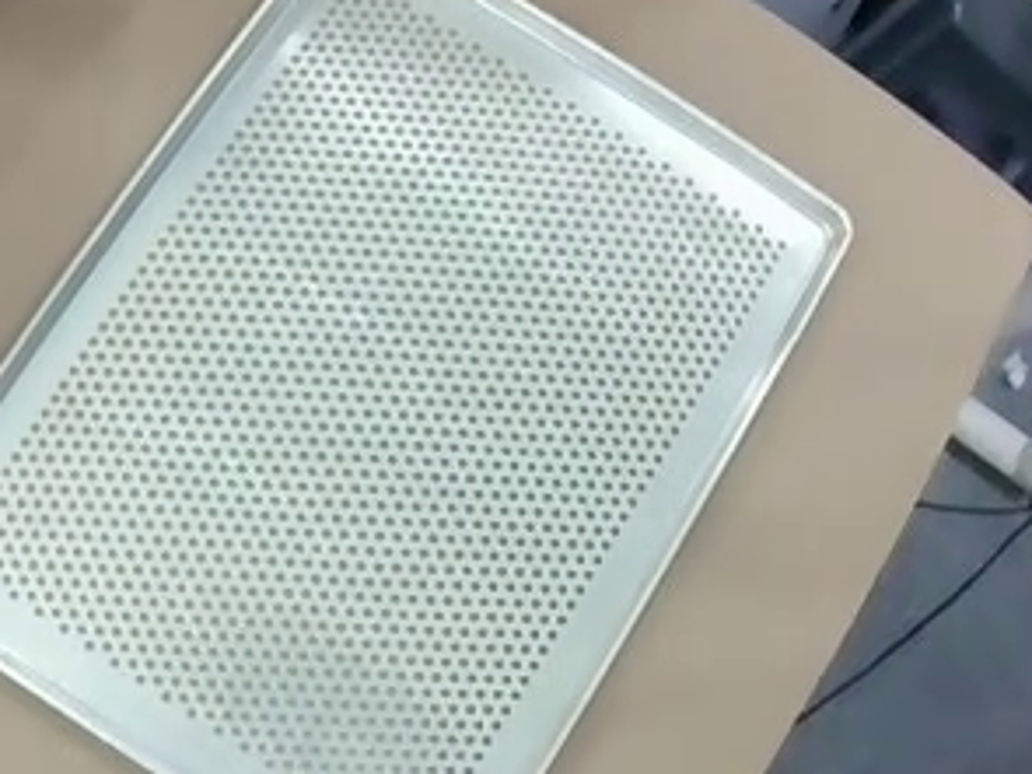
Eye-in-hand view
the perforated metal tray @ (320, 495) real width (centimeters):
30.9
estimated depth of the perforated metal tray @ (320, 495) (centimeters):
57.8
